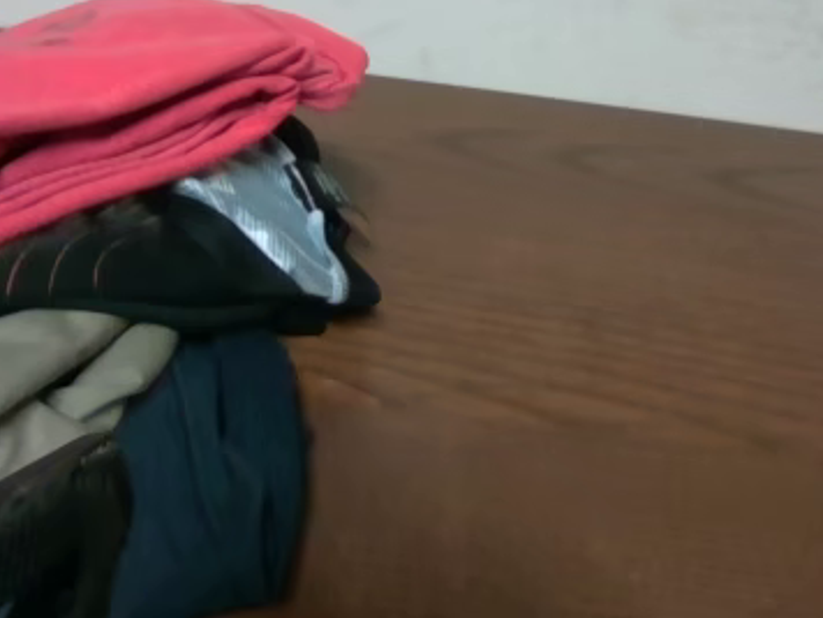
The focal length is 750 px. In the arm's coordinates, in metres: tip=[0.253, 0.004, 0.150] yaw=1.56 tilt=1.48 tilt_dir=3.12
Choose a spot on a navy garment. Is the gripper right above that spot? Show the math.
Navy garment: pixel (211, 433)
Spot straight below the gripper: below the image
Error right in the image ≈ -0.073 m
Error up in the image ≈ 0.108 m
Image right, in the arm's axes = (cos(yaw), sin(yaw)) = (cos(1.56), sin(1.56)) = (0.011, 1.000)
Image up, in the arm's axes = (-sin(yaw), cos(yaw)) = (-1.000, 0.011)
Move = error right × image right + error up × image up = -0.073 × (0.011, 1.000) + 0.108 × (-1.000, 0.011) = (-0.109, -0.072) m
Target = tip + move = (0.253, 0.004) + (-0.109, -0.072) = (0.144, -0.068) m
Distance to move = √((-0.109)² + (-0.072)²) = 0.131 m
Lined up (within 0.02 m)? 0.131 ≥ 0.02, so no
